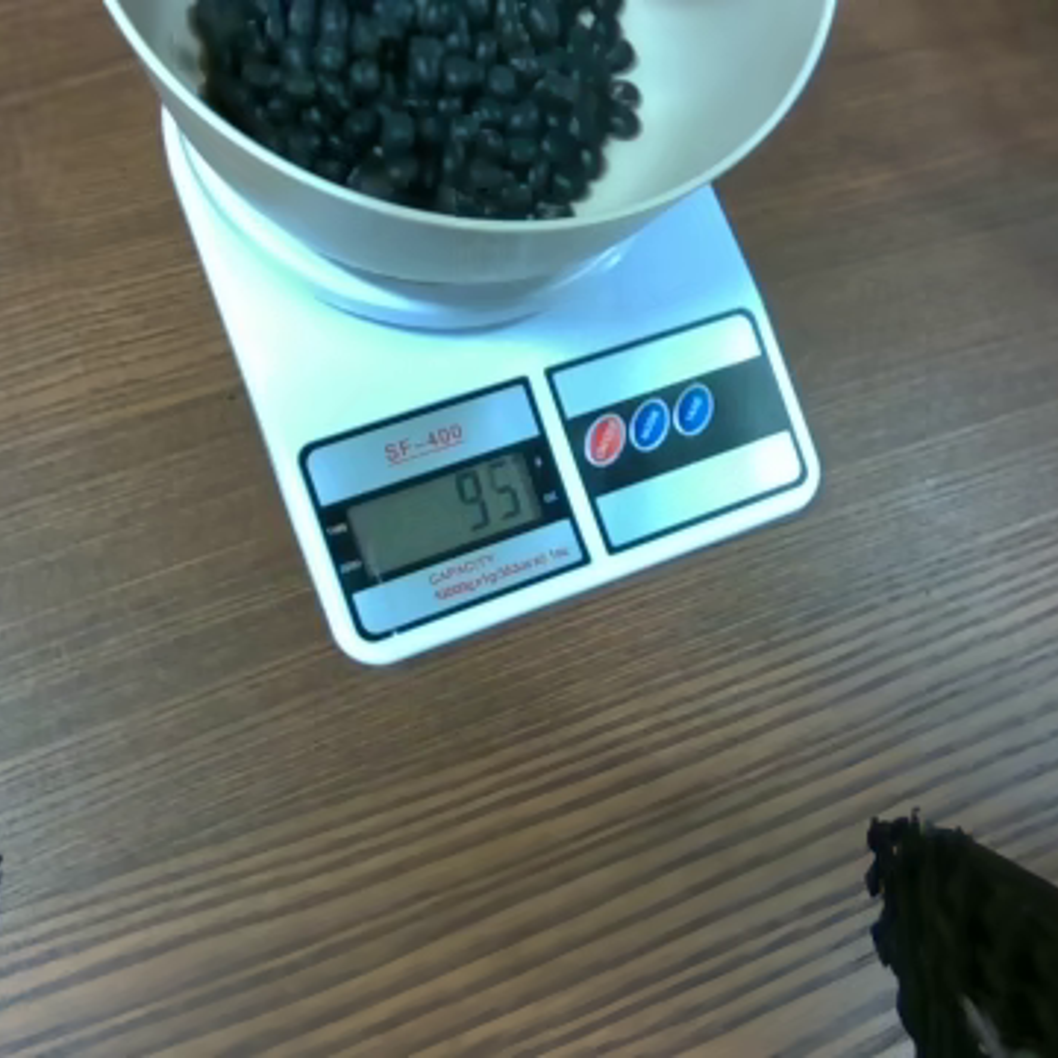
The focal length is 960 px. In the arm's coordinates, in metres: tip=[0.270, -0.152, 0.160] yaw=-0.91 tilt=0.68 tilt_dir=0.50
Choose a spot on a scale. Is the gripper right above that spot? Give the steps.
Scale: at (692, 483)
Where the gripper would land: (370, 786)
Error right in the image ≈ 0.090 m
Error up in the image ≈ 0.086 m
Image right, in the arm's axes = (cos(yaw), sin(yaw)) = (cos(-0.91), sin(-0.91)) = (0.614, -0.790)
Image up, in the arm's axes = (-sin(yaw), cos(yaw)) = (0.790, 0.614)
Move = error right × image right + error up × image up = 0.090 × (0.614, -0.790) + 0.086 × (0.790, 0.614) = (0.123, -0.018) m
New position = tip + move = (0.270, -0.152) + (0.123, -0.018) = (0.393, -0.170) m
Distance to move = √(0.123² + (-0.018)²) = 0.124 m
Lined up (within 0.02 m)? 0.124 ≥ 0.02, so no
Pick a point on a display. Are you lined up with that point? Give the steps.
Display: at (451, 506)
Where the gripper would land: (370, 786)
Error right in the image ≈ 0.019 m
Error up in the image ≈ 0.075 m
Image right, in the arm's axes = (cos(yaw), sin(yaw)) = (cos(-0.91), sin(-0.91)) = (0.614, -0.790)
Image up, in the arm's axes = (-sin(yaw), cos(yaw)) = (0.790, 0.614)
Move = error right × image right + error up × image up = 0.019 × (0.614, -0.790) + 0.075 × (0.790, 0.614) = (0.071, 0.031) m
New position = tip + move = (0.270, -0.152) + (0.071, 0.031) = (0.341, -0.121) m
Distance to move = √(0.071² + 0.031²) = 0.077 m
Lined up (within 0.02 m)? 0.077 ≥ 0.02, so no
